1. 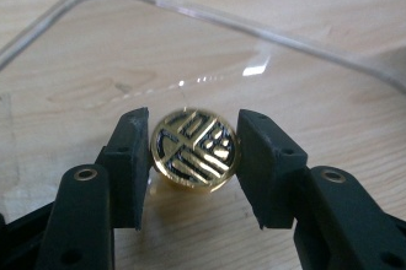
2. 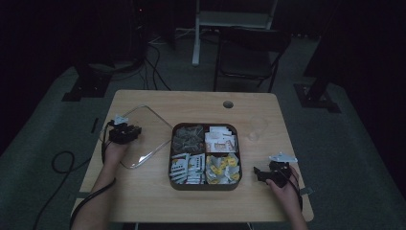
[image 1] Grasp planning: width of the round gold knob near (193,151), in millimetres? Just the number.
29
